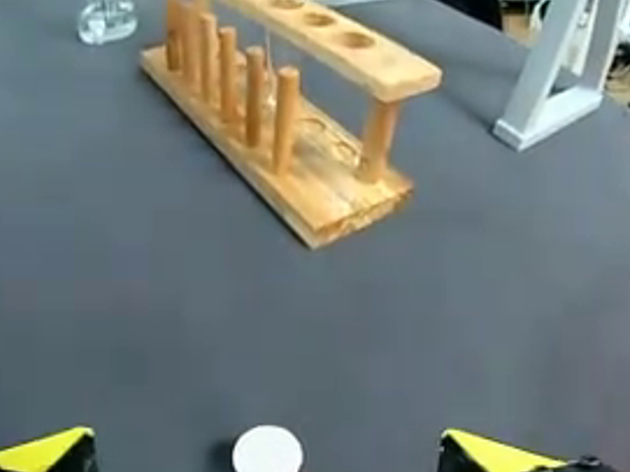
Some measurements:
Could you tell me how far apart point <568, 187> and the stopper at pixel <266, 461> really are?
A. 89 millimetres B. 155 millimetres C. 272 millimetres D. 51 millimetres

C. 272 millimetres

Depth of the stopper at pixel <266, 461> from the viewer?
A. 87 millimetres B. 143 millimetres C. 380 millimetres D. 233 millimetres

B. 143 millimetres

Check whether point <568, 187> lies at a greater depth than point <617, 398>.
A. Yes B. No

A. Yes

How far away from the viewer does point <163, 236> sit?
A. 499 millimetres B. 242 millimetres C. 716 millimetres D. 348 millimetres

B. 242 millimetres

